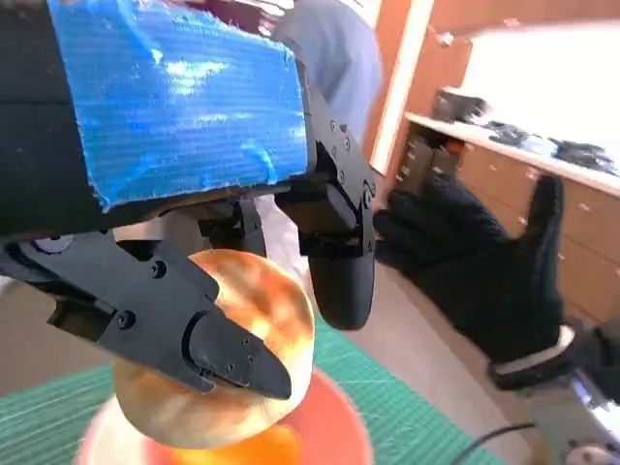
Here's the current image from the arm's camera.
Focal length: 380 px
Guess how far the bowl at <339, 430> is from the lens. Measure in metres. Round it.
roughly 0.32 m
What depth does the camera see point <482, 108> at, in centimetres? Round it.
roughly 282 cm
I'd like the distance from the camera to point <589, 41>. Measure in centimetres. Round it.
roughly 215 cm
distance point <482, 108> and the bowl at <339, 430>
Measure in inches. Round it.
roughly 119 in
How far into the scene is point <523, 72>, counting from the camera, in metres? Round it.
roughly 2.52 m
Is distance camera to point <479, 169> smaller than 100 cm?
no
